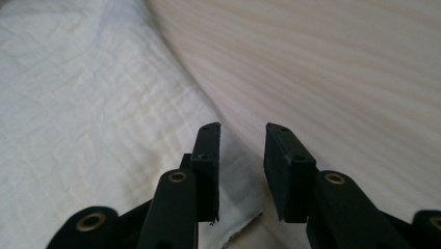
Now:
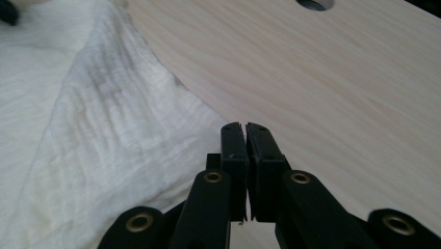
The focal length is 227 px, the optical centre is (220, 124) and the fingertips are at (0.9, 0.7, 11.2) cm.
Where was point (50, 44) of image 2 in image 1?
[67, 6]
